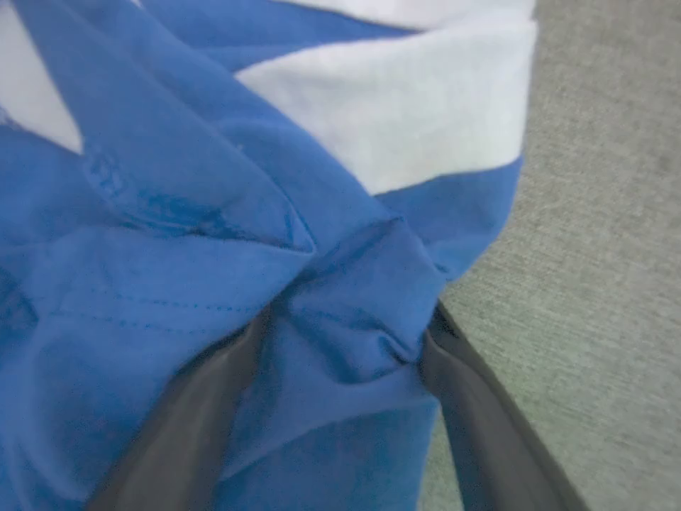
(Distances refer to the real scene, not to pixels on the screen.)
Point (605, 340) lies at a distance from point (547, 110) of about 6.2 cm.
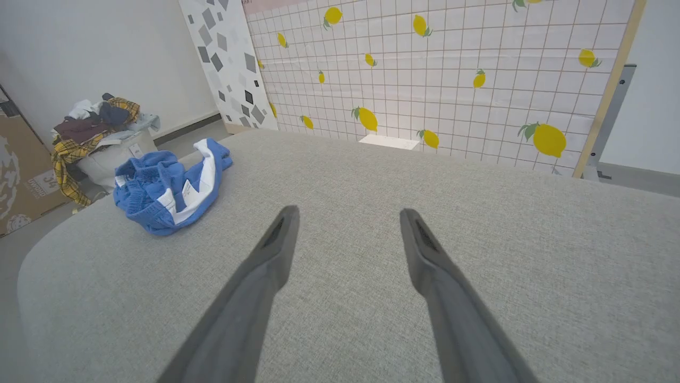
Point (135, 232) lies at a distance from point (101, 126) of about 118.4 cm.
